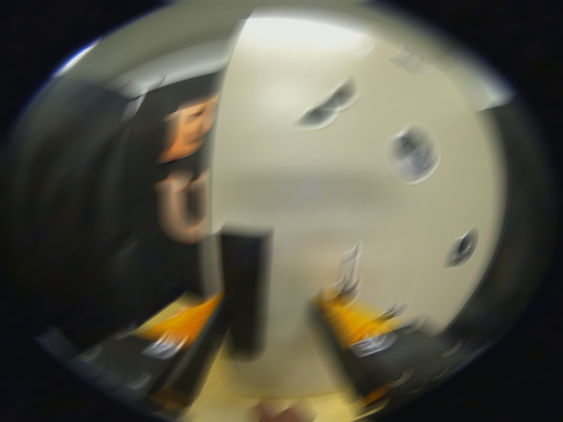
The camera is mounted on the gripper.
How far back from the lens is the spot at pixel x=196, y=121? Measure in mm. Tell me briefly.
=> That's 678 mm.
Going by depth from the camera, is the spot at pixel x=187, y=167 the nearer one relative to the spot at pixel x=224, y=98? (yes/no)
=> no
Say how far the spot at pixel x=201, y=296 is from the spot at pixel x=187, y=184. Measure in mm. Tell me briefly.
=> The distance is about 602 mm.
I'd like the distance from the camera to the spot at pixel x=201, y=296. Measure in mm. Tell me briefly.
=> Around 780 mm.
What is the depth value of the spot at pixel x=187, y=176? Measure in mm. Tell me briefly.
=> 703 mm.
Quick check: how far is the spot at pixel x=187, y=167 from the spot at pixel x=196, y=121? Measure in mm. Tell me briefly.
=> Somewhere around 236 mm.
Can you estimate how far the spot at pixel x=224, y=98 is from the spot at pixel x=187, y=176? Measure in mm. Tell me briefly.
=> 664 mm or so.
